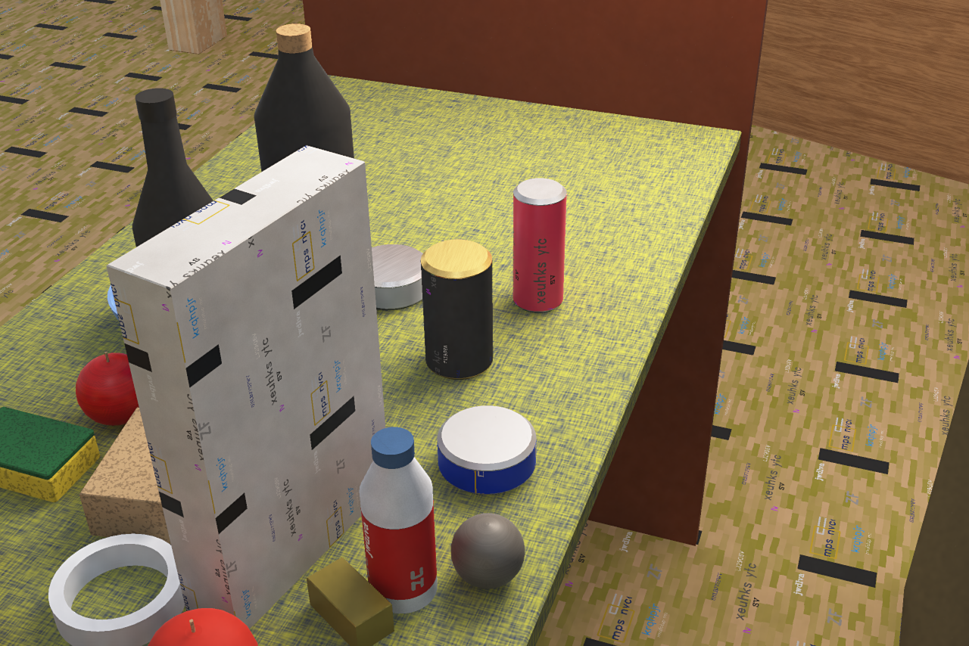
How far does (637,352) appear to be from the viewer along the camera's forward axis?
113.3 centimetres

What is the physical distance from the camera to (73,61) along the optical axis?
3.894 metres

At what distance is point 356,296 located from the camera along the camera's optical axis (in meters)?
0.845

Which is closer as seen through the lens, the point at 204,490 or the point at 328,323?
the point at 204,490

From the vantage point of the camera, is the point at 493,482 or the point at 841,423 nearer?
the point at 493,482

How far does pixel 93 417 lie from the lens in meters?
1.025

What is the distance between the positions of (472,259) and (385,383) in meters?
0.151

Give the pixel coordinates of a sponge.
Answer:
(43, 454)

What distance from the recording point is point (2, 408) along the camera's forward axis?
1020 millimetres

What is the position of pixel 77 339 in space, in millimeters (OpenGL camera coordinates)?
(-413, -17, -1163)

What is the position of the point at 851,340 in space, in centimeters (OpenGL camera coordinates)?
(79.9, -3.9, -249.4)

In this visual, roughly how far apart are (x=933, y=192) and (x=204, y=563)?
2688mm

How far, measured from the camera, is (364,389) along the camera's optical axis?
2.928ft

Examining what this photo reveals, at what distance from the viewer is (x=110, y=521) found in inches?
36.16

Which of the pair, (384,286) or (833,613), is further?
(833,613)

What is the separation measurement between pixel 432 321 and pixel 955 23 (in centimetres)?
235.6

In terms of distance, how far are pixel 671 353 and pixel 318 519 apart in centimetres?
100.0

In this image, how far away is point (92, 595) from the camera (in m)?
0.879
